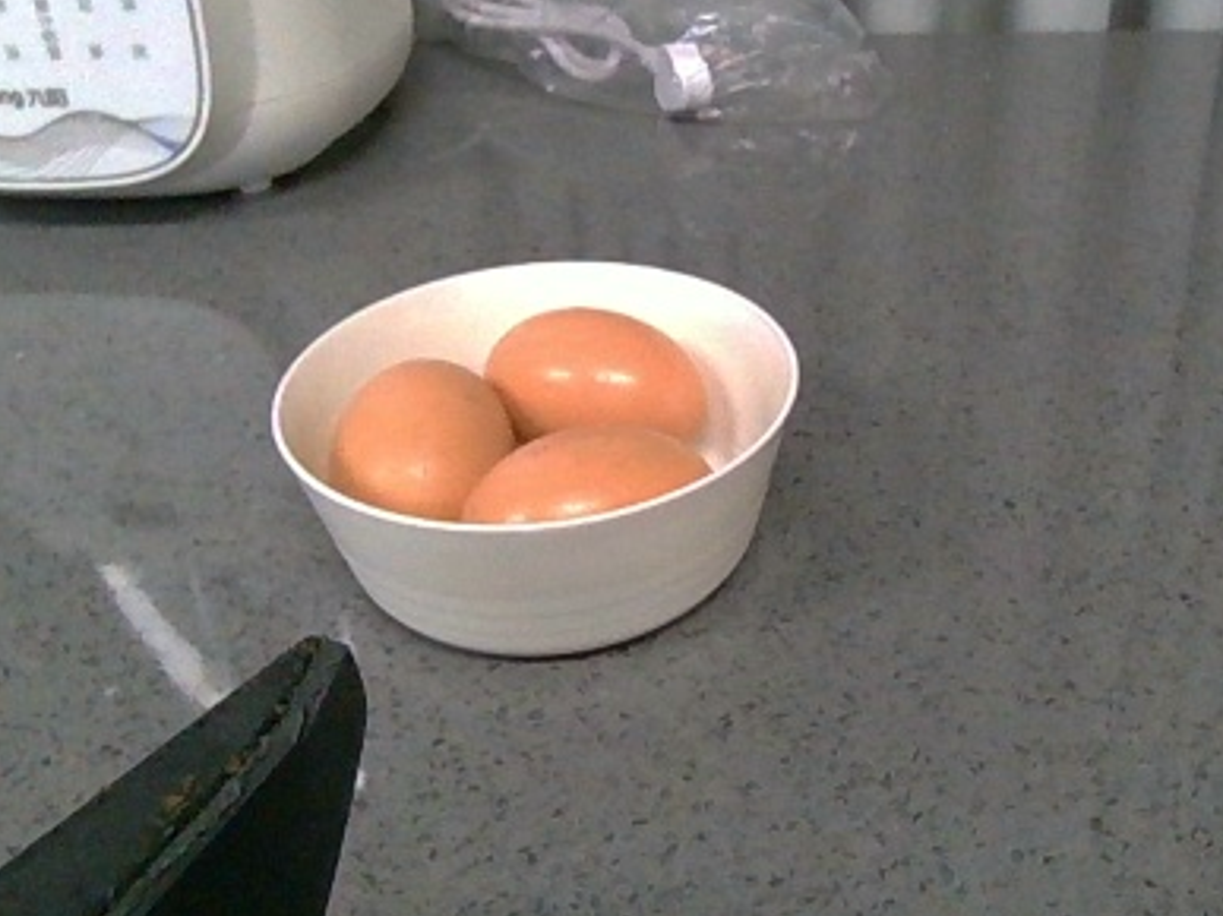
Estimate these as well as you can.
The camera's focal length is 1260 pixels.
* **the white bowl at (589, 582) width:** 4 inches
